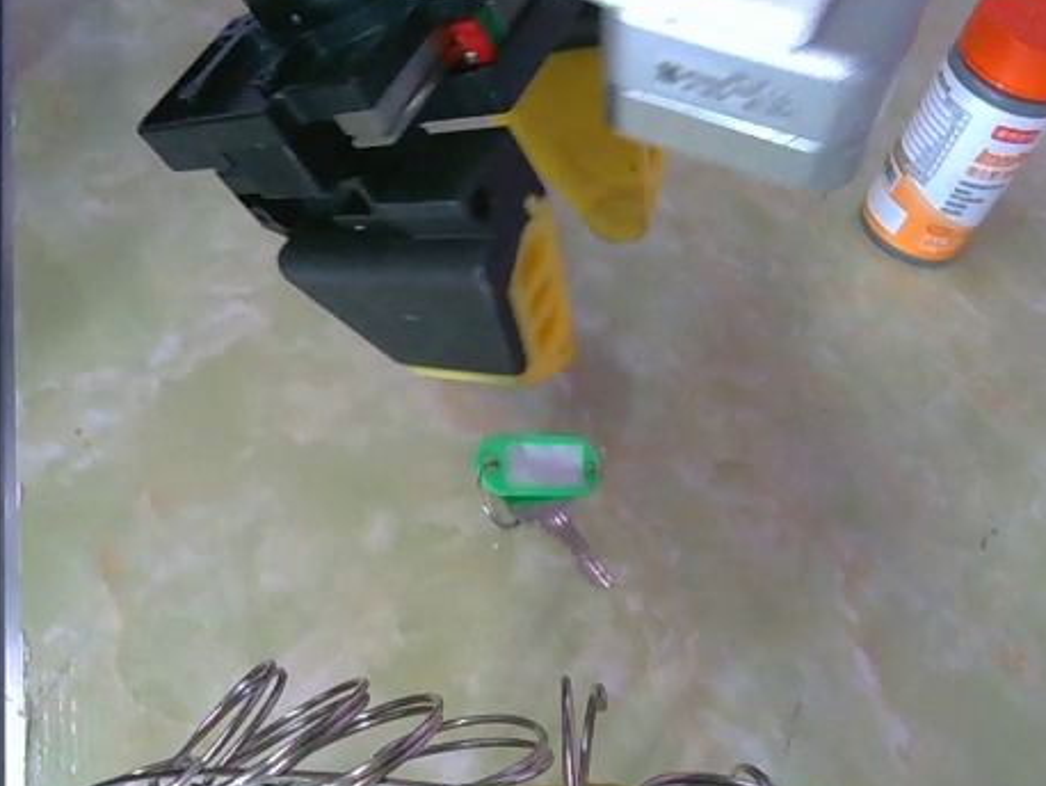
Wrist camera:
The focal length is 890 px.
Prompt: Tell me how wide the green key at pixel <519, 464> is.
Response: 0.024 m

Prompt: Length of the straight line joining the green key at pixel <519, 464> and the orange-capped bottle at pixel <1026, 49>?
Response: 0.248 m

